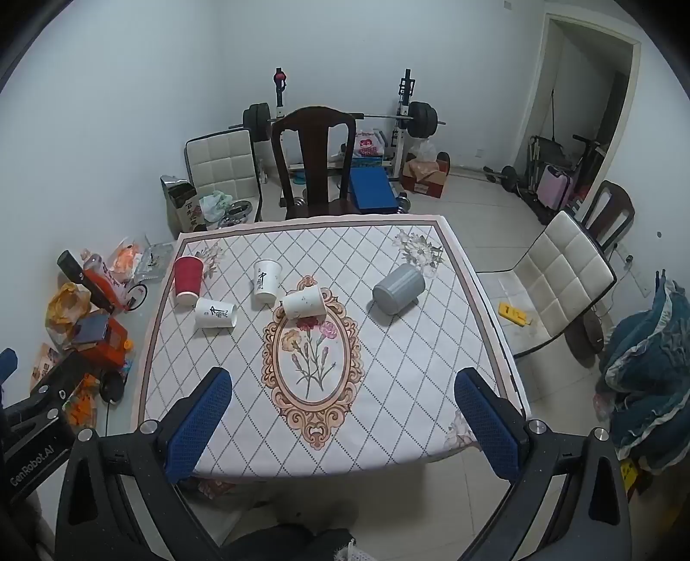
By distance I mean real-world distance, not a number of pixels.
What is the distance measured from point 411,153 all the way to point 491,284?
1.579 meters

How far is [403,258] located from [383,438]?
1.576ft

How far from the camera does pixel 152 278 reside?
0.677m

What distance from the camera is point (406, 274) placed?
1.940 ft

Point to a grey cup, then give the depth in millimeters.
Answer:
(398, 288), 575 millimeters

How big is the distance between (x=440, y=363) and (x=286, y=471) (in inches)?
15.46

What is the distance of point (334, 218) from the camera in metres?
0.830

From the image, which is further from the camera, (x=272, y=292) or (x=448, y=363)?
(x=272, y=292)

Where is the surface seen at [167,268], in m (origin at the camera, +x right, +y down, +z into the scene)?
(-0.554, -0.078, 0.702)

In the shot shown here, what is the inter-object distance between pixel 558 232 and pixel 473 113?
1.996 m

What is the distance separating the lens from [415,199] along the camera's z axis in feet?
7.196

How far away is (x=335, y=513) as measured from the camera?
850 millimetres

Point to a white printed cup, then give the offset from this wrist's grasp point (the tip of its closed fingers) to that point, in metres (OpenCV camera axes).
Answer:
(215, 313), offset (-0.288, 0.011, 0.418)

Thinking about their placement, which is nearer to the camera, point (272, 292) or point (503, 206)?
point (272, 292)

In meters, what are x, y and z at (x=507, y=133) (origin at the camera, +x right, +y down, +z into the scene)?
(1.856, -1.805, 2.167)

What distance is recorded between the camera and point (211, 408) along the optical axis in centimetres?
9.0

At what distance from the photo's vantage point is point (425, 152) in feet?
6.499

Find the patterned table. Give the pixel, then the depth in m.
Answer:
(388,409), 0.490 m

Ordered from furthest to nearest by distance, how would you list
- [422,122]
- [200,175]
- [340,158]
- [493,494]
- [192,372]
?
[340,158] > [422,122] > [200,175] > [493,494] > [192,372]

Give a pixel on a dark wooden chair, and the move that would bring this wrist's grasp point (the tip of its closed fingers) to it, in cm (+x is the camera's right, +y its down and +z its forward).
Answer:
(312,164), offset (-15.9, -70.0, 112.3)

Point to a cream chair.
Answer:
(556, 276)

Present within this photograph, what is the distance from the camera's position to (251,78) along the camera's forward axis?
1.530m

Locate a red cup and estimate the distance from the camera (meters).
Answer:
[187, 281], 0.596 meters
